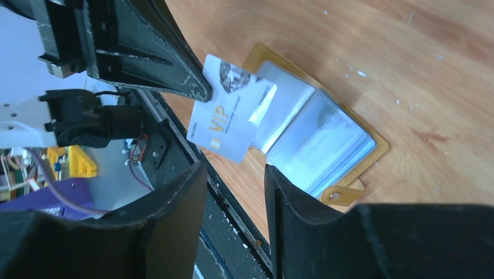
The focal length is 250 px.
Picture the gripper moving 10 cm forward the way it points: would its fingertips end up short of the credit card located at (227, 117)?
Nope
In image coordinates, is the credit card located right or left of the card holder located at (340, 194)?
Left
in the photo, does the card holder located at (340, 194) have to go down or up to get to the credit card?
Up
